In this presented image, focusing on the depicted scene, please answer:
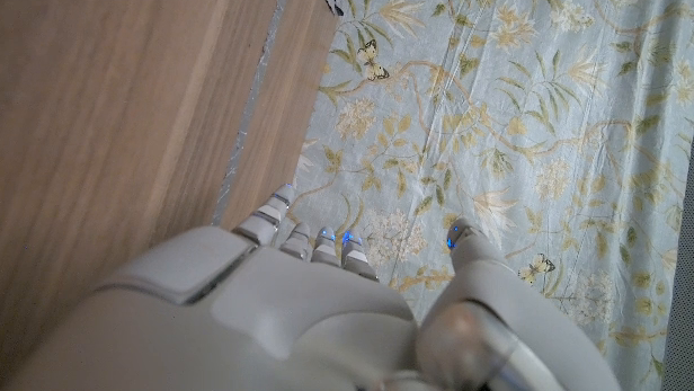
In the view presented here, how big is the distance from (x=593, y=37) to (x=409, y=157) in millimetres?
497

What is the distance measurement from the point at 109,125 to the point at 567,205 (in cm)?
70.5

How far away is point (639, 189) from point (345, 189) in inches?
24.90

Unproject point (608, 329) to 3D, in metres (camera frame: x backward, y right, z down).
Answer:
(-0.495, 0.536, 0.254)

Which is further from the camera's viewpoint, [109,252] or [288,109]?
[288,109]

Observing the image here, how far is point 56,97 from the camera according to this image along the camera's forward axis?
92 mm

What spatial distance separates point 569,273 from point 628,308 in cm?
13.5

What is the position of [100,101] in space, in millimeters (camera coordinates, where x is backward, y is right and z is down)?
(-107, -102, -36)

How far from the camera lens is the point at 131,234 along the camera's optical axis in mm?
139

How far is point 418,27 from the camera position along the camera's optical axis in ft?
1.815

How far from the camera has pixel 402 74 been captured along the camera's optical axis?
0.540 metres

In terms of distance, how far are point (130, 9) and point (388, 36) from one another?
53.3 cm

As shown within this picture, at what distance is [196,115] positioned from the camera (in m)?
0.169

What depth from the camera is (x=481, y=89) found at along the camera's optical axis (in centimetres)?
54.3

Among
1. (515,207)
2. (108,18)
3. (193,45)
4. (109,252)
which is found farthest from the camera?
(515,207)

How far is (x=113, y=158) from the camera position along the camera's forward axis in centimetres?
11.8

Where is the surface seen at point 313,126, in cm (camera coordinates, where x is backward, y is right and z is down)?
(-52.1, -6.8, -13.0)

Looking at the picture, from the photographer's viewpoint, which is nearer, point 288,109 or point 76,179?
point 76,179

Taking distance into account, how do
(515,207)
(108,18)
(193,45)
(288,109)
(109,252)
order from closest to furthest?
(108,18) → (109,252) → (193,45) → (288,109) → (515,207)

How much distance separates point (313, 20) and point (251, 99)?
209mm

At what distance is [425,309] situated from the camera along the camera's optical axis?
1.608ft

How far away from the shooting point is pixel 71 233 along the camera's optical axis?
0.354 feet

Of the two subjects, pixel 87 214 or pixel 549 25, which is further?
pixel 549 25
